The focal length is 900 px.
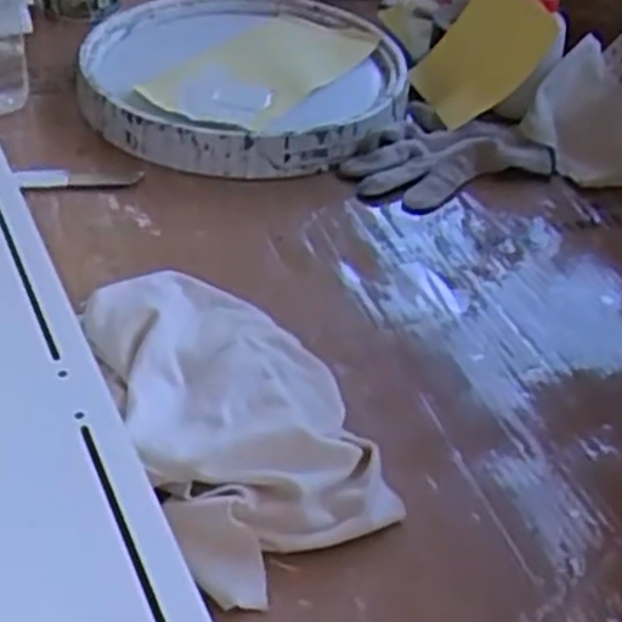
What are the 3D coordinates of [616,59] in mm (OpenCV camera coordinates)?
(252, -207, 741)

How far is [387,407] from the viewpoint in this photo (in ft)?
1.781

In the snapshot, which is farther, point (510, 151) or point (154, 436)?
point (510, 151)

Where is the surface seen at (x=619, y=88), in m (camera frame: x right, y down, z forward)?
(0.251, -0.181, 0.733)

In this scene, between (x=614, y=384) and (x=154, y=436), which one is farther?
(x=614, y=384)

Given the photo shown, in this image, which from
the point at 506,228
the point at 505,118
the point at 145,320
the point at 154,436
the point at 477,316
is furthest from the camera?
the point at 505,118

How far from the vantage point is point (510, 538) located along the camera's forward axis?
468 mm

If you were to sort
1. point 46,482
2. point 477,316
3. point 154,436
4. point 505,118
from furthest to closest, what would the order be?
1. point 505,118
2. point 477,316
3. point 154,436
4. point 46,482

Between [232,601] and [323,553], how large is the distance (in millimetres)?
54

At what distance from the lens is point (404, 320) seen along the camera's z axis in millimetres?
601

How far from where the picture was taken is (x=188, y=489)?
45.4 cm

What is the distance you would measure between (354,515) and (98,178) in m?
0.387

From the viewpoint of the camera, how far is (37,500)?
0.417 m

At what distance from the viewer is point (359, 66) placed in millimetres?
814

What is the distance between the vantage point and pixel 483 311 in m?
0.605

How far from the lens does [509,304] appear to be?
0.613 meters

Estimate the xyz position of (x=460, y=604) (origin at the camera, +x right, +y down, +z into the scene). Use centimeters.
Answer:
(7.3, 14.2, 43.7)

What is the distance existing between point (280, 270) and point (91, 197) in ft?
0.550

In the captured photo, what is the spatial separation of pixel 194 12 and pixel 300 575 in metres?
0.637

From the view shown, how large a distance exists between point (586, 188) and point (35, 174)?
43.6cm

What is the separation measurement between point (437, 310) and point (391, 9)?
43.2cm

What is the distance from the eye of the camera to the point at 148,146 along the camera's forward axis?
0.739m

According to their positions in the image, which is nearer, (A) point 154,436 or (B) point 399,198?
(A) point 154,436
